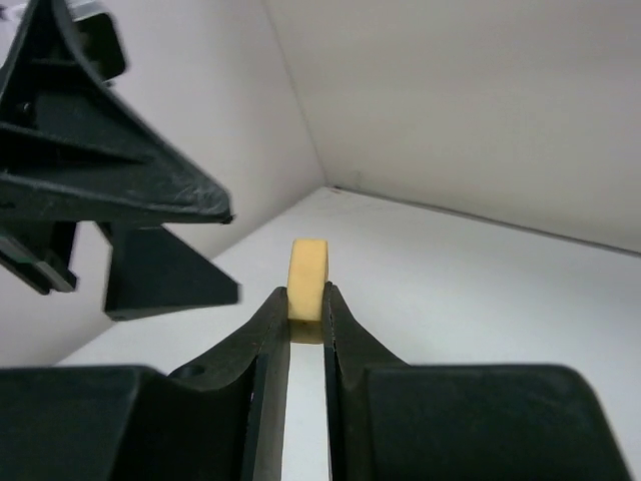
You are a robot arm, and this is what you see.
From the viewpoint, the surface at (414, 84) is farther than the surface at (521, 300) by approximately 0.15 m.
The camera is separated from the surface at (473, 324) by 0.47 m.
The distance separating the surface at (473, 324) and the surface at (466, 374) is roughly 0.47 m.
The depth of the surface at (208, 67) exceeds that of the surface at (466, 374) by 0.69 m.
